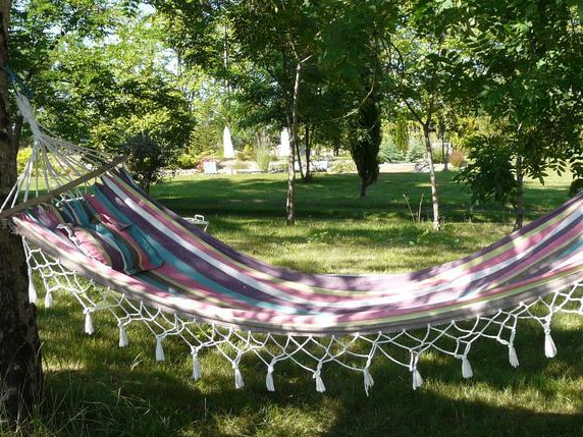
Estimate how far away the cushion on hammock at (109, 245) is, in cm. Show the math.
Opposite edges: (62, 223), (154, 269)
Real span ≈ 38.9 cm
Apparent span = √((154 - 62)² + (269 - 223)²) = 103 px
Focal length ≈ 660 px
Depth = focal length · real span / apparent span = 660 · 38.9 / 103 = 249.3 cm
